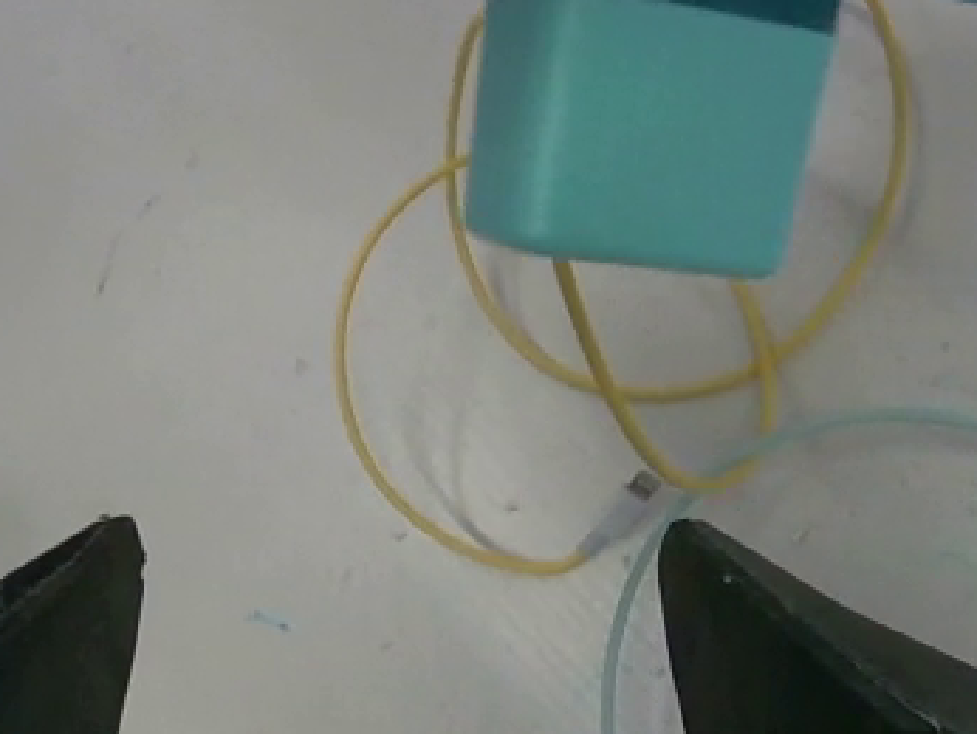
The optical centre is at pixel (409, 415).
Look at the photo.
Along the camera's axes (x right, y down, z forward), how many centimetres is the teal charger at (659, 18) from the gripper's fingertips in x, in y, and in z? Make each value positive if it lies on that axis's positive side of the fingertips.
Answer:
(3.0, -6.4, -2.1)
